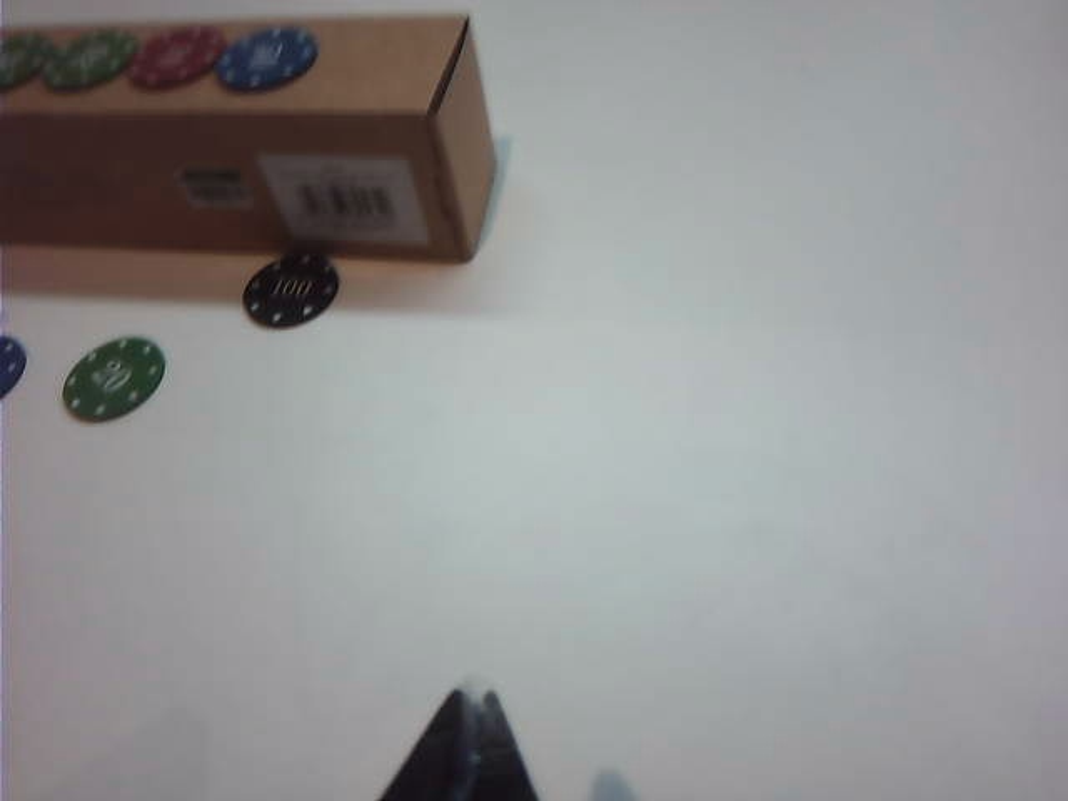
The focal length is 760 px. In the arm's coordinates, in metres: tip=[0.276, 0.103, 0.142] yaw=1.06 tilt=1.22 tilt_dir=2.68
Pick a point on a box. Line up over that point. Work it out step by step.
Box: pixel (100, 186)
Where the gripper would land: below the image
Error right in the image ≈ -0.187 m
Error up in the image ≈ 0.228 m
Image right, in the arm's axes = (cos(yaw), sin(yaw)) = (cos(1.06), sin(1.06)) = (0.489, 0.872)
Image up, in the arm's axes = (-sin(yaw), cos(yaw)) = (-0.872, 0.489)
Move = error right × image right + error up × image up = -0.187 × (0.489, 0.872) + 0.228 × (-0.872, 0.489) = (-0.290, -0.052) m
Target = tip + move = (0.276, 0.103) + (-0.290, -0.052) = (-0.014, 0.051) m
Distance to move = √((-0.290)² + (-0.052)²) = 0.295 m
Lined up before the move (within 0.02 m)? 0.295 ≥ 0.02, so no
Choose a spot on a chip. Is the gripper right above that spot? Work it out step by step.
Chip: pixel (291, 291)
Where the gripper would land: below the image
Error right in the image ≈ -0.114 m
Error up in the image ≈ 0.197 m
Image right, in the arm's axes = (cos(yaw), sin(yaw)) = (cos(1.06), sin(1.06)) = (0.489, 0.872)
Image up, in the arm's axes = (-sin(yaw), cos(yaw)) = (-0.872, 0.489)
Move = error right × image right + error up × image up = -0.114 × (0.489, 0.872) + 0.197 × (-0.872, 0.489) = (-0.228, -0.003) m
Target = tip + move = (0.276, 0.103) + (-0.228, -0.003) = (0.048, 0.100) m
Distance to move = √((-0.228)² + (-0.003)²) = 0.228 m
Lined up (within 0.02 m)? 0.228 ≥ 0.02, so no
